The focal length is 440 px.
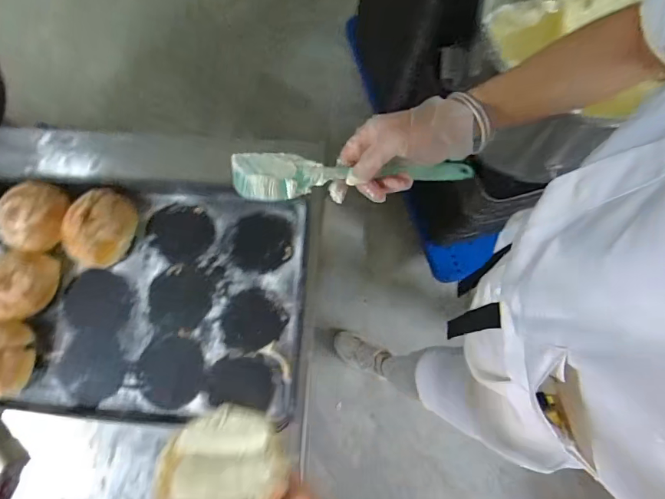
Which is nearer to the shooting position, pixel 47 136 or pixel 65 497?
pixel 65 497

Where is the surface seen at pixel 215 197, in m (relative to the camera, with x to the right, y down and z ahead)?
(-0.209, -0.092, 0.765)

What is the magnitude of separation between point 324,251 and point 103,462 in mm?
844

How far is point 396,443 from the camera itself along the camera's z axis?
134.4cm

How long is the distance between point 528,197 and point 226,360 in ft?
2.290

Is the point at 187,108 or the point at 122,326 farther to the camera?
the point at 187,108

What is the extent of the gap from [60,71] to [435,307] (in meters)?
1.731

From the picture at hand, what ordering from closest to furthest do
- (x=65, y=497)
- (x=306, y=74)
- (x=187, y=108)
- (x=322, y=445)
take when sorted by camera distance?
1. (x=65, y=497)
2. (x=322, y=445)
3. (x=187, y=108)
4. (x=306, y=74)

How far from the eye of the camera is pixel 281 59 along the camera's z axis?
1770 mm

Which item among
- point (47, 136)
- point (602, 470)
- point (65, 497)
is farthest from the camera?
point (47, 136)

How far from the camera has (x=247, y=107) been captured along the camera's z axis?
1.567 metres

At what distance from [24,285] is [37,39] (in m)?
1.488

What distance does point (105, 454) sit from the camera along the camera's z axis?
673 mm

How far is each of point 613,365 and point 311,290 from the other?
1146 mm

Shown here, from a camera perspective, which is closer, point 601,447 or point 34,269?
point 601,447

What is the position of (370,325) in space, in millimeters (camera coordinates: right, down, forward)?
(121, 243, 1414)

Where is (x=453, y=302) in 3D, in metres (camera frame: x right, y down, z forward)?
(0.377, 0.165, 1.391)

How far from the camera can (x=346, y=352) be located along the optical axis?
1.370 metres

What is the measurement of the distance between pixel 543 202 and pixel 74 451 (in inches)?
30.07

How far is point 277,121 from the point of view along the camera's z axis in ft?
5.126

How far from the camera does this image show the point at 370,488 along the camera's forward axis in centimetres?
131.2

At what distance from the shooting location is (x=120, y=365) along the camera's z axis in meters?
0.705

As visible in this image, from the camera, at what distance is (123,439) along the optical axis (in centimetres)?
67.0
